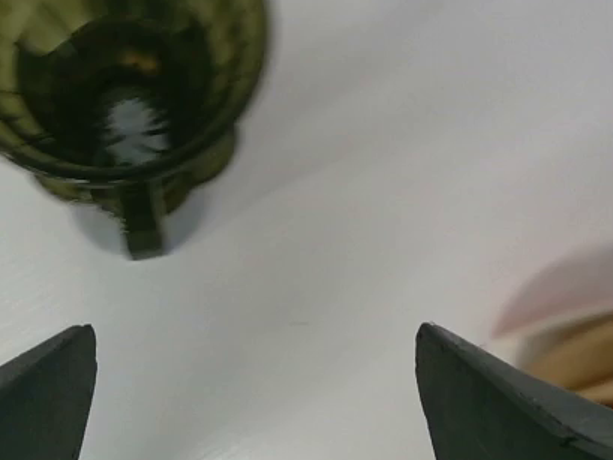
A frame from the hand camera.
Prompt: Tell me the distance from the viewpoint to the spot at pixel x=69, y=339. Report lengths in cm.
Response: 12.5

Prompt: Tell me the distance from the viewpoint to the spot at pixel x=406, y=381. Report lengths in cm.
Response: 38.8

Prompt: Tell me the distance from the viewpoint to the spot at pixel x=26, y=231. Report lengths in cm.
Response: 35.8

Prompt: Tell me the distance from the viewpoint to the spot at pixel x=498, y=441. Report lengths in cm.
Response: 9.9

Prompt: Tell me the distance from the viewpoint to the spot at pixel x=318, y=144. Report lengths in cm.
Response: 40.8

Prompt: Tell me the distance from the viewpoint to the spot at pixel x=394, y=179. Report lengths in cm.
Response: 41.4

